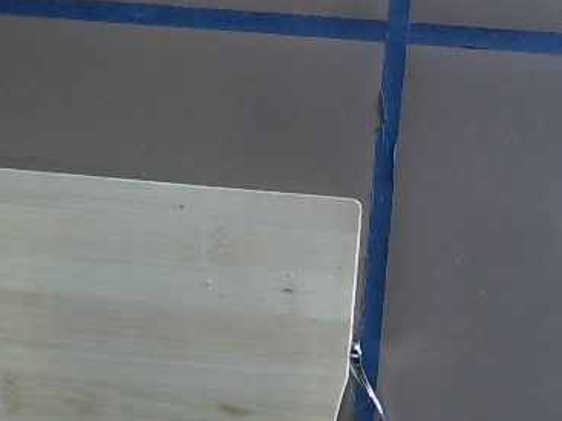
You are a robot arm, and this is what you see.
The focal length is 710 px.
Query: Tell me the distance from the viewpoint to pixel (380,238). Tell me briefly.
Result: Approximately 32.3 cm.
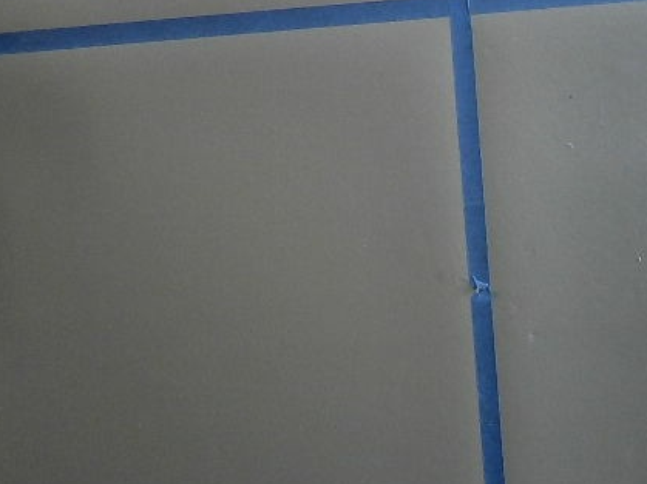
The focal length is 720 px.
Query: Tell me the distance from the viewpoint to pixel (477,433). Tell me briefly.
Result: Approximately 34.7 cm.
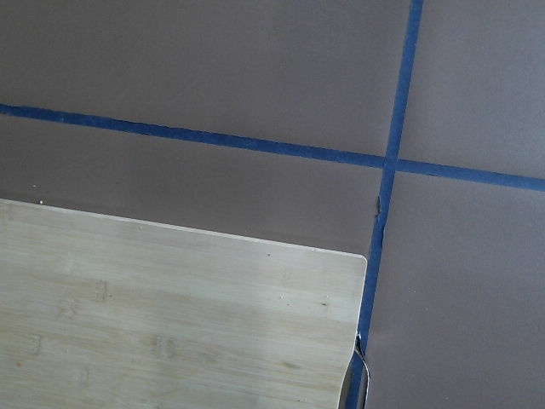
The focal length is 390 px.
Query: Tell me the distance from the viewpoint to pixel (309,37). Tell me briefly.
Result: Approximately 33.1 cm.
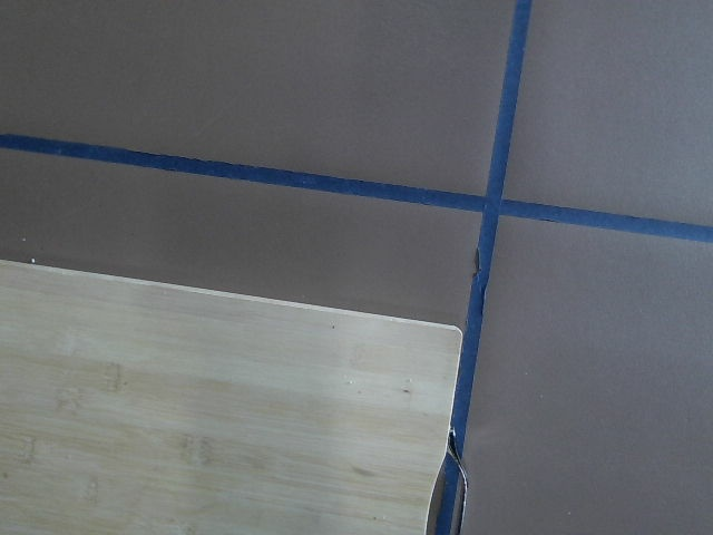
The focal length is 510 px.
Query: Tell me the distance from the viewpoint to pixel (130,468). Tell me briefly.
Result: Approximately 32.9 cm.
